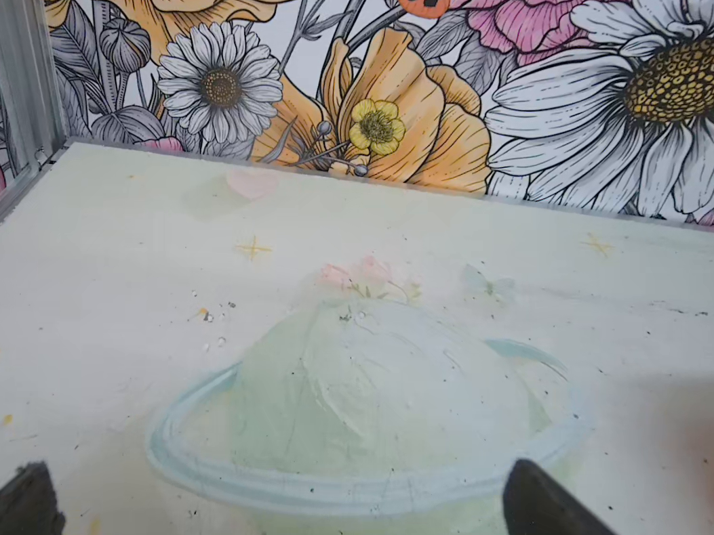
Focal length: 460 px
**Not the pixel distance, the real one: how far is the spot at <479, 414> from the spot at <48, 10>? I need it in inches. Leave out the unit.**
19.4

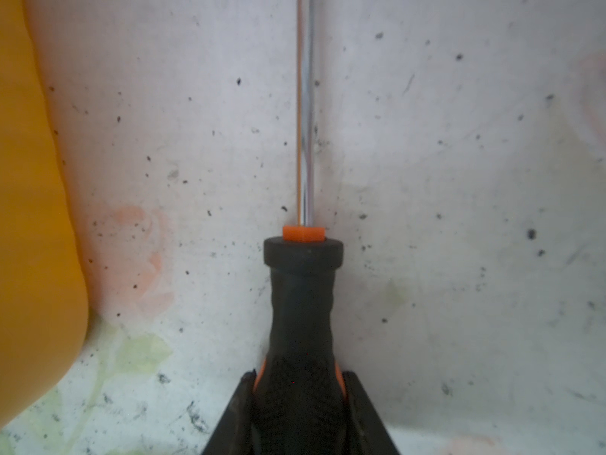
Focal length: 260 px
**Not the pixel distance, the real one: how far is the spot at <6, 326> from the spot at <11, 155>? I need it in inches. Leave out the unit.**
1.9

